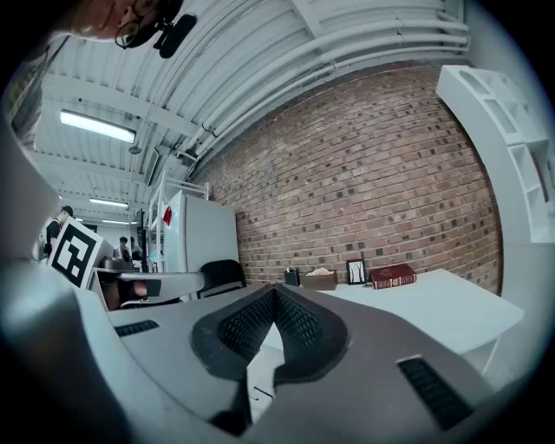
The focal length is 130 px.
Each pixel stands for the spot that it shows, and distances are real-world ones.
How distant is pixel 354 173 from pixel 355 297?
29.71 inches

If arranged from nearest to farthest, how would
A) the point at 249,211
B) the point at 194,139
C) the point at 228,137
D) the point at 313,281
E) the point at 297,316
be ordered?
1. the point at 297,316
2. the point at 313,281
3. the point at 249,211
4. the point at 194,139
5. the point at 228,137

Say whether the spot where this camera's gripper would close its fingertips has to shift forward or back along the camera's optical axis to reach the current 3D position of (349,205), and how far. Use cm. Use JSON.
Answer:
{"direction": "forward", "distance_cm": 69.9}

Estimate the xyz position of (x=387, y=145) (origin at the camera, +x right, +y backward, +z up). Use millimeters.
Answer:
(749, -679, 502)

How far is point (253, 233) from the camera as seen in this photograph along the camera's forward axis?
48.18 inches

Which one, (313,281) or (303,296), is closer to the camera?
(303,296)

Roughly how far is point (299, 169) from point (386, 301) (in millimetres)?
1014

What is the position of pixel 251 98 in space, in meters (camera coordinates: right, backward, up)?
(-0.275, -1.080, 1.253)

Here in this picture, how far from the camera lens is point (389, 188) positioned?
2.198 ft

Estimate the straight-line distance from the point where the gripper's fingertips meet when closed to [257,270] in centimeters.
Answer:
114.2

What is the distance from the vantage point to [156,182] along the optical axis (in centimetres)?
209.8

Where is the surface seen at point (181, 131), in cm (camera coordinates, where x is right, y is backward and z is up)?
(-134.5, -141.2, 122.8)

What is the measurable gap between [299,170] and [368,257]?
81.3 cm

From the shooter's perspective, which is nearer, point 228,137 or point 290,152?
point 290,152

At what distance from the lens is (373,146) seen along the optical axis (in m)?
0.733

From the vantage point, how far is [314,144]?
98.2cm

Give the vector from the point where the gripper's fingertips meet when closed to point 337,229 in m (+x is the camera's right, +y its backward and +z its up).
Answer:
(0.406, -0.724, -0.018)

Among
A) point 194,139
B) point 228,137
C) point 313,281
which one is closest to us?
point 313,281

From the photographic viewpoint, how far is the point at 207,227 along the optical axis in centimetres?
99.3

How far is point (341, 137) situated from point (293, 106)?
2.327 feet

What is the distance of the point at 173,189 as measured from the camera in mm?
1382

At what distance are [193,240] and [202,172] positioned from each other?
1678 mm

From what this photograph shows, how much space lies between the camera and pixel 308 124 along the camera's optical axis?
103.0cm

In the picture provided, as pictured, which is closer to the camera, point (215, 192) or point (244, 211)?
point (244, 211)

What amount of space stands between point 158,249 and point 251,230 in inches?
38.01

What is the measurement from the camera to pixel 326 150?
36.30 inches

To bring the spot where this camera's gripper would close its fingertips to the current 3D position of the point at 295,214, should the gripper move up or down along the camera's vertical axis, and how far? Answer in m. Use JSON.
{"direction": "up", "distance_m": 0.085}
